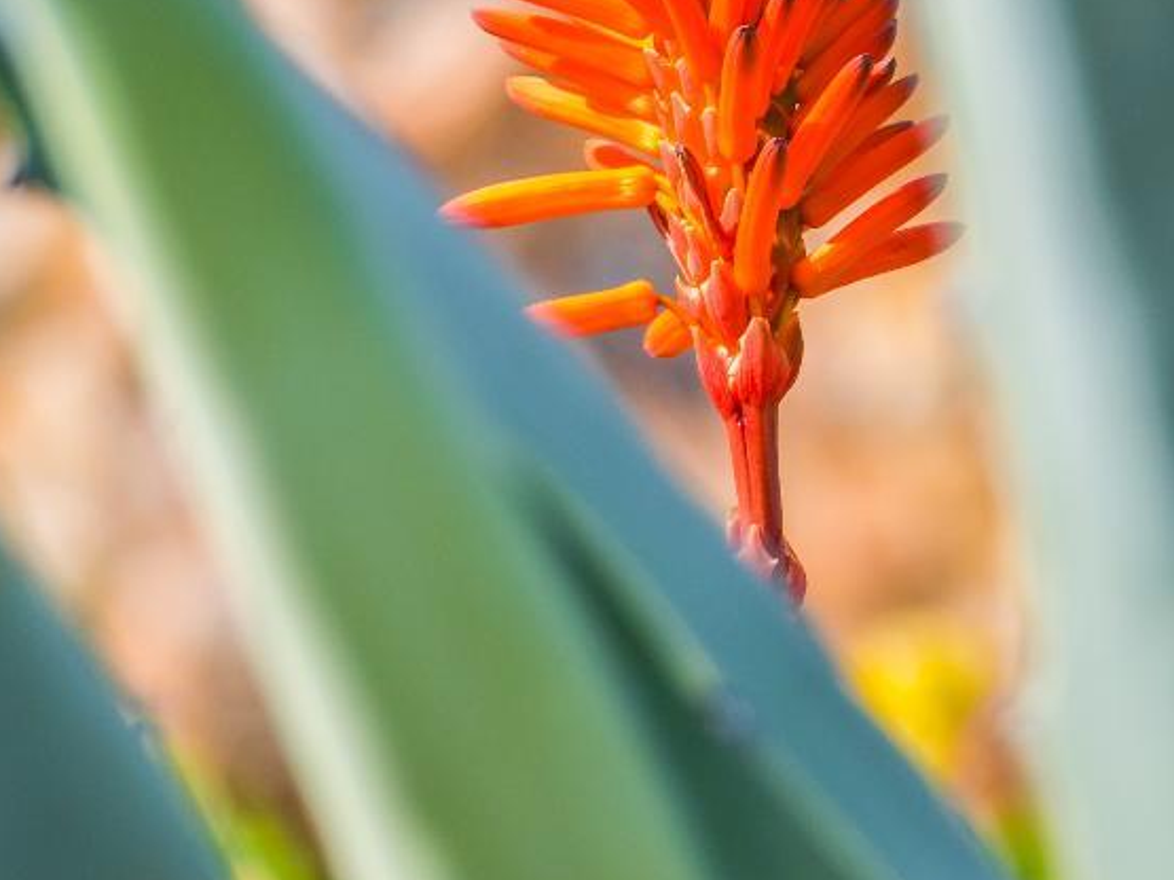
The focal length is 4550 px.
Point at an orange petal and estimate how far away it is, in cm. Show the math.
Location: (551, 197)
Endpoints: (445, 214), (654, 182)
Span in the image = sqrt((654 - 445)^2 + (214 - 182)^2) = 211 px
Real span: about 3.6 cm
Depth = focal length * real span / span in the image = 4550 * 3.6 / 211 = 77.6 cm
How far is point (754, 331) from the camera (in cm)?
73.7
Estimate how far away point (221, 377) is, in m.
0.627
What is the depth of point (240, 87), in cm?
62.2
